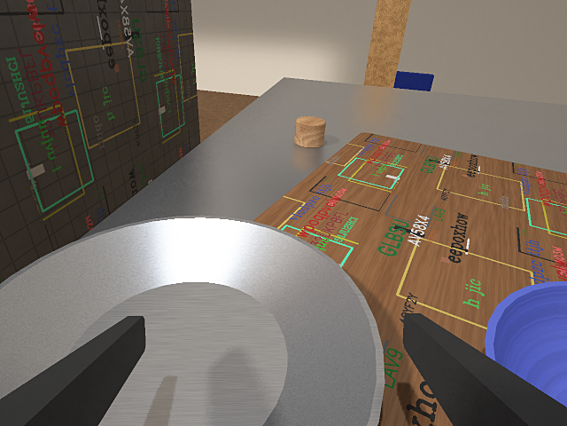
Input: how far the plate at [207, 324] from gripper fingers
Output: 6.0 cm
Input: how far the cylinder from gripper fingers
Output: 30.2 cm
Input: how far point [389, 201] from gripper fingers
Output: 20.7 cm
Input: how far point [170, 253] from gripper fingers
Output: 10.2 cm
